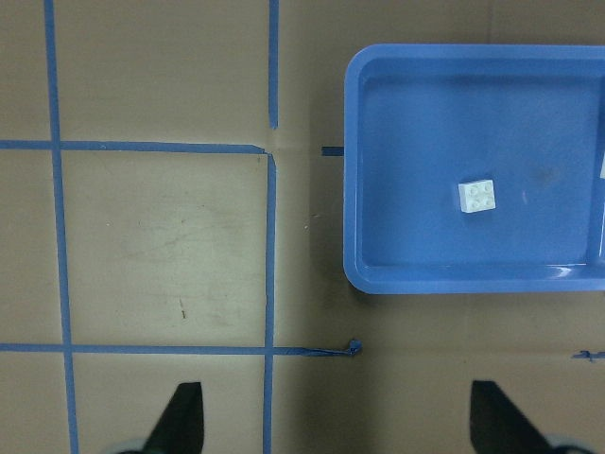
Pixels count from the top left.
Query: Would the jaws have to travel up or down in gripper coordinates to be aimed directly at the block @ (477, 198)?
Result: up
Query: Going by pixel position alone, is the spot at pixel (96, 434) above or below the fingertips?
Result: below
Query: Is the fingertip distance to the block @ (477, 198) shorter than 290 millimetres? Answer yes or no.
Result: no
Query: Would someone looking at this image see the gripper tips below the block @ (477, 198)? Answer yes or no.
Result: yes
